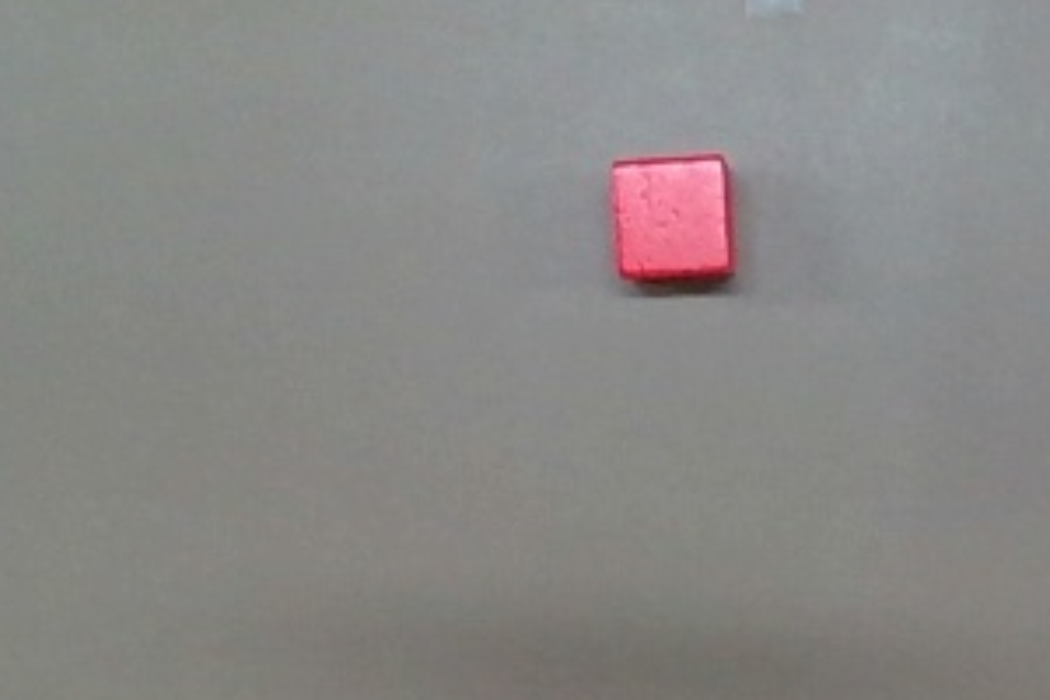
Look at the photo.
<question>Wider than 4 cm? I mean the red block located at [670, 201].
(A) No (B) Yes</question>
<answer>(B) Yes</answer>
